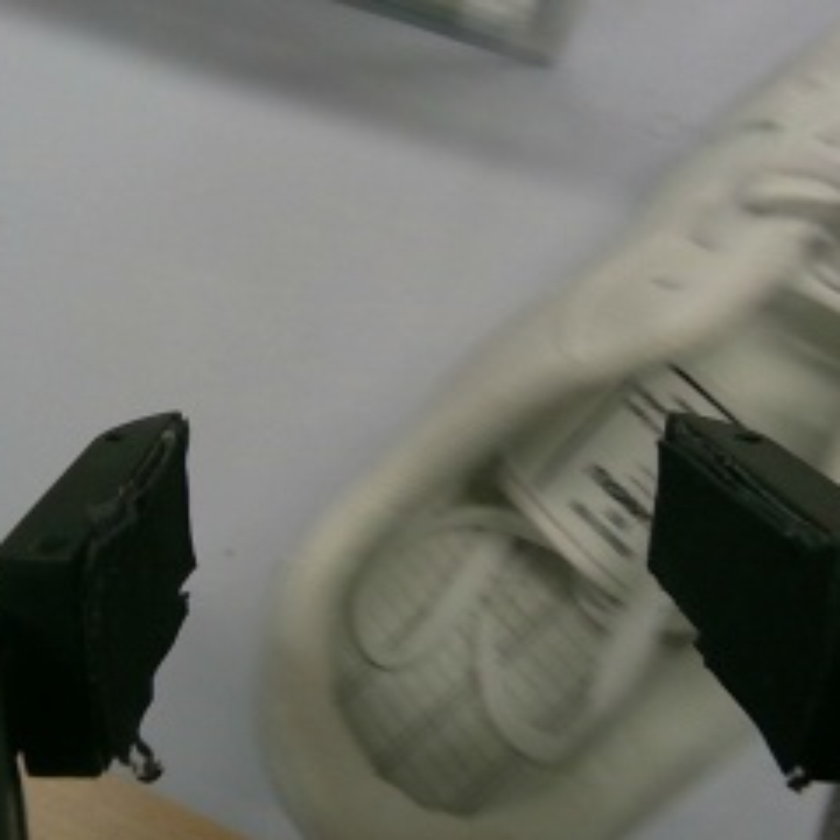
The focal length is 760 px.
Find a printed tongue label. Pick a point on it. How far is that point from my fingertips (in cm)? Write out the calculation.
Where the fingertips would meet: at (415, 463), depth: about 11.2 cm
Printed tongue label: at (582, 470), depth: about 16.1 cm
Ahead = object depth - fingertip depth = 16.1 - 11.2 = 4.9 cm
Right of the fingertips: about 3.9 cm
Down from the fingertips: about 0.4 cm
Total distance = sqrt(ahead^2 + right^2 + down^2) = sqrt(4.9^2 + 3.9^2 + 0.4^2) = 6.3 cm
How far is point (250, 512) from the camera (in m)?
0.229
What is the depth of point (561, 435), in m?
0.166
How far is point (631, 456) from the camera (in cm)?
15.9
